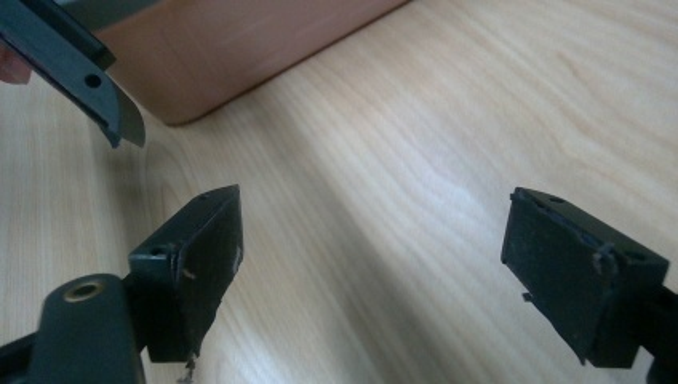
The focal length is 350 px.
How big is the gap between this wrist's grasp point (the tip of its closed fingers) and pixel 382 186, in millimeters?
61

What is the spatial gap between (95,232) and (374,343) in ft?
0.548

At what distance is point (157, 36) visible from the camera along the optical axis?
0.173 m

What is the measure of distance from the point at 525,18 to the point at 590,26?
3.5 centimetres

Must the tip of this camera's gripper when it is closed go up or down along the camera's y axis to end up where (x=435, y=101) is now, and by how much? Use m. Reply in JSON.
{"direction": "up", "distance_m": 0.056}

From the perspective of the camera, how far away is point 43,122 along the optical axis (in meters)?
0.259

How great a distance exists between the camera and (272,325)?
0.486 feet

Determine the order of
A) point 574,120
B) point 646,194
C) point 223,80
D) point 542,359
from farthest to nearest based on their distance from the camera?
point 223,80
point 574,120
point 646,194
point 542,359

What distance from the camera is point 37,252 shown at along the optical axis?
0.197 meters

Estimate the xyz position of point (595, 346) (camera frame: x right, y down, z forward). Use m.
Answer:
(0.048, 0.029, 0.064)

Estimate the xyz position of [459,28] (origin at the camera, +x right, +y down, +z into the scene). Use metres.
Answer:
(0.076, -0.103, 0.217)

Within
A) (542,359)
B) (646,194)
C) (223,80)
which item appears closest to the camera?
(542,359)

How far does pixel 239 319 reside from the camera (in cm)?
15.3

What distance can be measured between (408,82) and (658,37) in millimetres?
129

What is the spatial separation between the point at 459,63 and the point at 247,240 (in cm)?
15.5

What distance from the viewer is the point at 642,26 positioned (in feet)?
0.614

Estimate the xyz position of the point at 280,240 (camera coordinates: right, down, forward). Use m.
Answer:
(-0.028, 0.024, 0.168)

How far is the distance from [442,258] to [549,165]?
6.7 centimetres

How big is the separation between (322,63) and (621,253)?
0.661ft

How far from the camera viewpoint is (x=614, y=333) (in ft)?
0.205

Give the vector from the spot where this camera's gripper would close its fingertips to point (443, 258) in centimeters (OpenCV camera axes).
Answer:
(3.6, 2.2, 3.5)

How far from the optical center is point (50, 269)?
7.43 inches

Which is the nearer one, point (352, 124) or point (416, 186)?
point (416, 186)

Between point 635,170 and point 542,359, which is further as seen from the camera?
point 635,170

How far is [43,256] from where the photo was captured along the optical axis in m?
0.194

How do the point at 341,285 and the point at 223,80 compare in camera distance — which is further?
the point at 223,80

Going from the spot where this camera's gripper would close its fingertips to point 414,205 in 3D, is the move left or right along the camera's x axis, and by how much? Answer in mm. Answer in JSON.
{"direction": "right", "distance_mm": 27}
